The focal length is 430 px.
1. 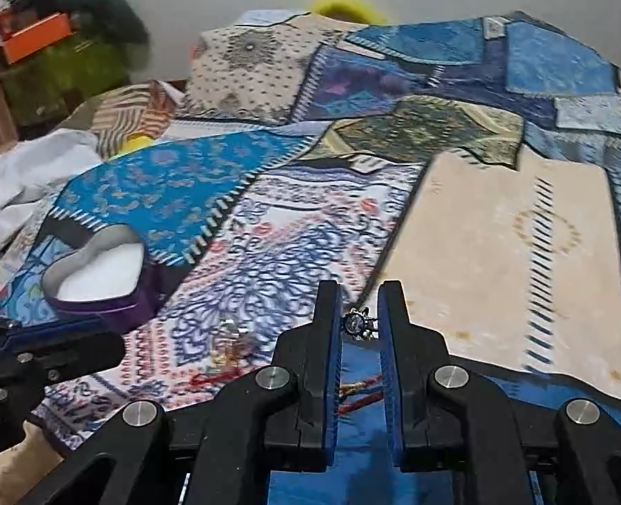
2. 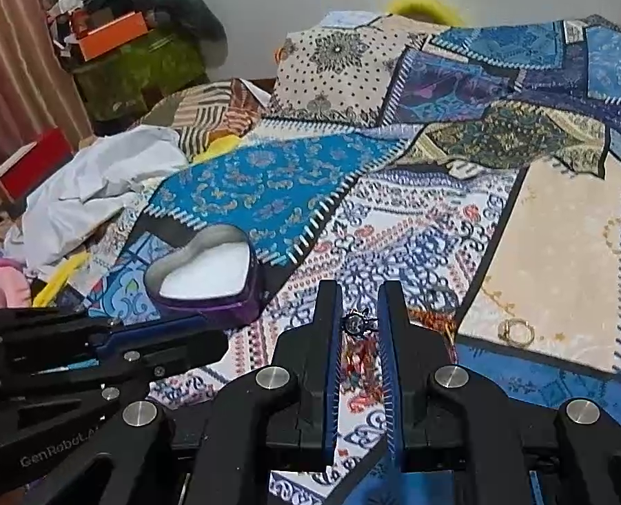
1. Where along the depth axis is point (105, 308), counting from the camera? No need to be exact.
0.38 metres.
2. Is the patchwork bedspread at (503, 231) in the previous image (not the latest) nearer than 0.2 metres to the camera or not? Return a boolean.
False
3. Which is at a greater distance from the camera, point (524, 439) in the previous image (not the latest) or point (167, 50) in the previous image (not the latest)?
Point (167, 50) in the previous image (not the latest).
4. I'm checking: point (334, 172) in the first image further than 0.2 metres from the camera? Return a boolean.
True
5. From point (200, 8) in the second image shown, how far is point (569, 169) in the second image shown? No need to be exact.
1.65 metres.
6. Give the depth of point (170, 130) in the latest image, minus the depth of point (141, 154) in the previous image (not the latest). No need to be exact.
0.62 metres.
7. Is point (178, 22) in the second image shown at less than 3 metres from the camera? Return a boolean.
True
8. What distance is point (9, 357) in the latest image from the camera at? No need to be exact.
0.16 metres.
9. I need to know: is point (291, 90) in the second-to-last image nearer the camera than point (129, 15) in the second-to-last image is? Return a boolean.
True
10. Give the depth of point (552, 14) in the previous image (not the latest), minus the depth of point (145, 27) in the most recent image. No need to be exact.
-0.28 metres.
